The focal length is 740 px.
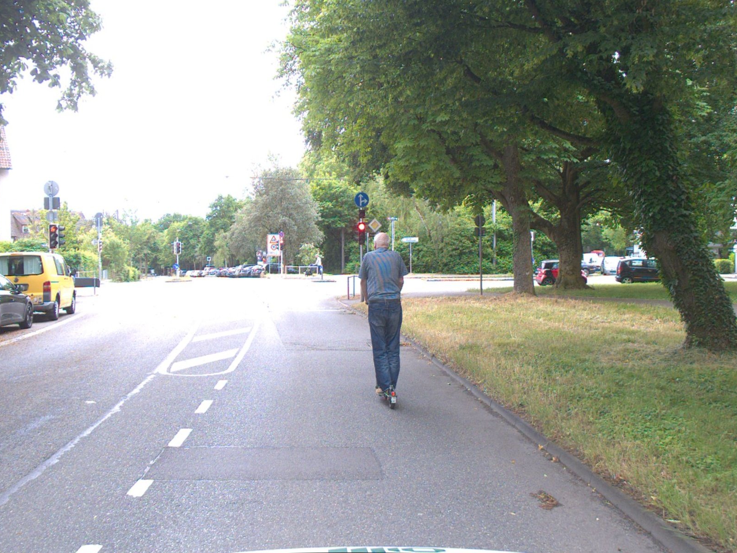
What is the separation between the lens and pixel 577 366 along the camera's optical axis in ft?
30.6

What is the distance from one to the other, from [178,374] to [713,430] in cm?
712

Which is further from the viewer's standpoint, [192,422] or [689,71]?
[689,71]

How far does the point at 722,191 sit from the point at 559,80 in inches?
125

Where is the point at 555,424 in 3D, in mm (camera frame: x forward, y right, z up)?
(6770, 1683, -1274)

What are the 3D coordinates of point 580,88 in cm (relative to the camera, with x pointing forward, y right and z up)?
(949, 268, 226)

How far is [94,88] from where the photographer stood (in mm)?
14071

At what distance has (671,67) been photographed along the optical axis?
7638 mm

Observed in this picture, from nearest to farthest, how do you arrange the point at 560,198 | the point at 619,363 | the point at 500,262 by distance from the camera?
the point at 619,363 < the point at 560,198 < the point at 500,262

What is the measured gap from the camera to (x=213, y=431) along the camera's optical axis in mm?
7018

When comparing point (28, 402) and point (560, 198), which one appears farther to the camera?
point (560, 198)

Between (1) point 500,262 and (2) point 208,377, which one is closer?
(2) point 208,377

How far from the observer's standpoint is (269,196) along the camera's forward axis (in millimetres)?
68902

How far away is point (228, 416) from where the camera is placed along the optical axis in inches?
301

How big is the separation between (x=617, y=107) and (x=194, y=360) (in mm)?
7398

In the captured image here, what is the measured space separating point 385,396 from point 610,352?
3.90 metres

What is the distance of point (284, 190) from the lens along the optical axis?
68.7 meters

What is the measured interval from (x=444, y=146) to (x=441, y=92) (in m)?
12.8

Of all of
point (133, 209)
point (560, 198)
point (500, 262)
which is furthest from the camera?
point (133, 209)

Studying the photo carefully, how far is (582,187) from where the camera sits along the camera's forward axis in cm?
3159

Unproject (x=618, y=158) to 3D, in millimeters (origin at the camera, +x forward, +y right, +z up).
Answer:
(10180, 3385, 1524)

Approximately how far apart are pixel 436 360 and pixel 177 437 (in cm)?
622

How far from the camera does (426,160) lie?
2137 centimetres
